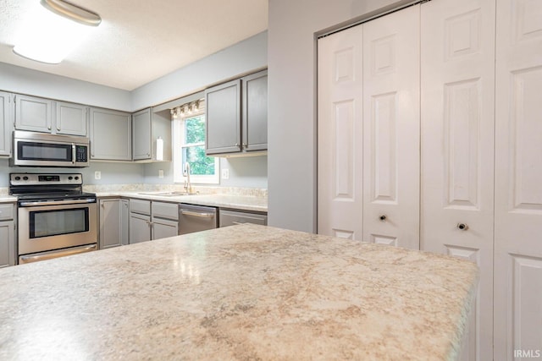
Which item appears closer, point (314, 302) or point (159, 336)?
point (159, 336)

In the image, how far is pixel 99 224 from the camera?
346 cm

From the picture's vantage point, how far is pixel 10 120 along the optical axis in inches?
119

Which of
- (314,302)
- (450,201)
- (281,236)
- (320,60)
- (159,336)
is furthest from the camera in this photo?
(320,60)

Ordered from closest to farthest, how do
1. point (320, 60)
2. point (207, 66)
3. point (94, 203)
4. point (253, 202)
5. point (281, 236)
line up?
point (281, 236) → point (320, 60) → point (253, 202) → point (207, 66) → point (94, 203)

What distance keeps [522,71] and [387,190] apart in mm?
755

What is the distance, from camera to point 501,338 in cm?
120

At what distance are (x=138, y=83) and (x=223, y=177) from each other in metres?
1.84

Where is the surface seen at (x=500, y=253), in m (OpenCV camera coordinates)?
(1.01, 0.32, 1.20)

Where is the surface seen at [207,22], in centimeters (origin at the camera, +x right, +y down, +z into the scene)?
(-52, -130, 222)

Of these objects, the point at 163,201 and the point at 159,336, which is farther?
the point at 163,201

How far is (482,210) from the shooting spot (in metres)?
1.24

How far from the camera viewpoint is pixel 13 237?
2.79 metres

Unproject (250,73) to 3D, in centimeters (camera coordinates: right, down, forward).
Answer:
(-19, -98, 251)

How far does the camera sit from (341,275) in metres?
0.57

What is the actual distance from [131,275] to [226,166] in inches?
106

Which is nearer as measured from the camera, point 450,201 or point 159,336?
point 159,336

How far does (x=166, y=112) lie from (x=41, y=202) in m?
1.81

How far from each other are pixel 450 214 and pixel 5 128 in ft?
13.8

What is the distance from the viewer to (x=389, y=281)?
54 cm

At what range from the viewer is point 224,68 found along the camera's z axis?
2680mm

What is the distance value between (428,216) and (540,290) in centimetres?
49

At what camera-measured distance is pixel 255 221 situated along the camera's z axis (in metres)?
2.13
